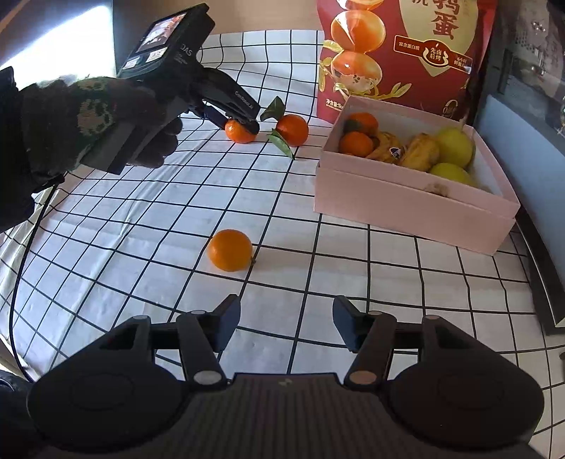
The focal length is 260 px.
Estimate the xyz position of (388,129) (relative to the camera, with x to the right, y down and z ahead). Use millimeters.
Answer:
(149, -154, 342)

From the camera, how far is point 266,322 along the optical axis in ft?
0.584

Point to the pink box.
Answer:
(406, 201)

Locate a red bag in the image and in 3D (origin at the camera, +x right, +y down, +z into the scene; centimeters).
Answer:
(406, 53), at (16.5, -24.9, 26.9)

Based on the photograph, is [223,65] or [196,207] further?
[223,65]

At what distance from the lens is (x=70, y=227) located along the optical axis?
0.822 ft

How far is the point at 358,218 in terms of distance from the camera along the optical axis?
0.244 m

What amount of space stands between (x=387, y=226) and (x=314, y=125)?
0.249m

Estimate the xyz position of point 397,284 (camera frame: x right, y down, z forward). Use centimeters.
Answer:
(9.0, 3.9, 19.7)

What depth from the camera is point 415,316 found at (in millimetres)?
176

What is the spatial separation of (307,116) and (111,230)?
1.184ft

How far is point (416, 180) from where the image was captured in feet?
0.643

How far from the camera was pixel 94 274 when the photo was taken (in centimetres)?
20.4

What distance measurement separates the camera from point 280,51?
0.401 meters

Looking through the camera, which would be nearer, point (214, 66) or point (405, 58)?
point (405, 58)

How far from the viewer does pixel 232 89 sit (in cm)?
23.7

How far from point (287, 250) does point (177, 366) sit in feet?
0.425

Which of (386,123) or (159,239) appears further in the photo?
(386,123)

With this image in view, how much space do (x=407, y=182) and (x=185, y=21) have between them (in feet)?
0.782
